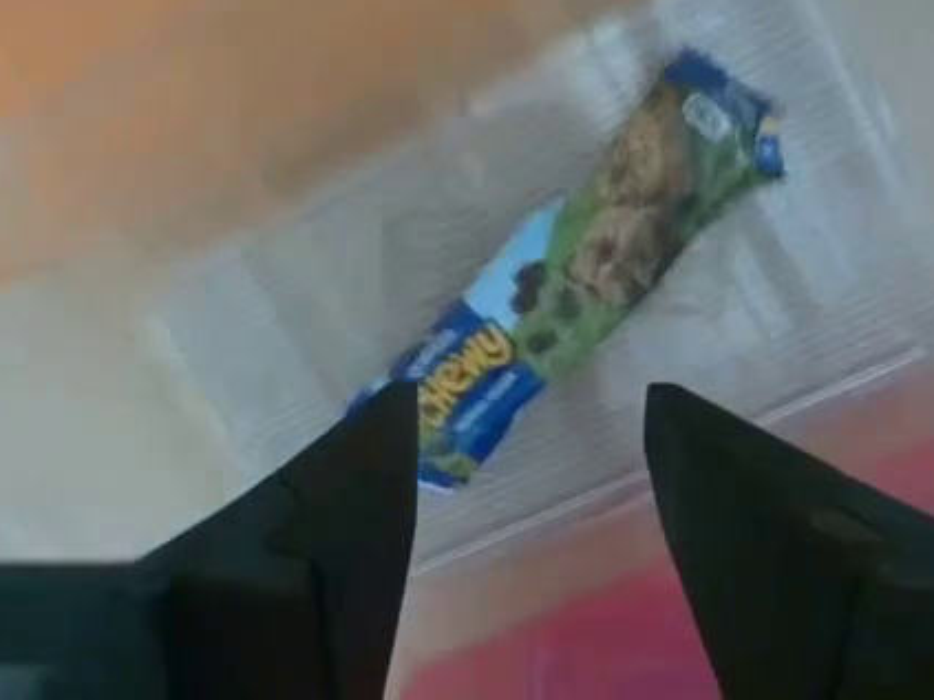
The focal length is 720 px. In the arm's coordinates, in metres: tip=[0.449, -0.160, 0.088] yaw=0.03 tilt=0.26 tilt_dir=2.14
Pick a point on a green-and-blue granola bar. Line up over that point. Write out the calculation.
Green-and-blue granola bar: at (597, 261)
Spot straight below the gripper: (529, 352)
Error right in the image ≈ 0.015 m
Error up in the image ≈ 0.021 m
Image right, in the arm's axes = (cos(yaw), sin(yaw)) = (cos(0.03), sin(0.03)) = (1.000, 0.030)
Image up, in the arm's axes = (-sin(yaw), cos(yaw)) = (-0.030, 1.000)
Move = error right · image right + error up · image up = 0.015 · (1.000, 0.030) + 0.021 · (-0.030, 1.000) = (0.014, 0.021) m
Goal = tip + move = (0.449, -0.160) + (0.014, 0.021) = (0.463, -0.139) m
Distance to move = √(0.014² + 0.021²) = 0.025 m
Already lined up (within 0.02 m)? 0.025 ≥ 0.02, so no
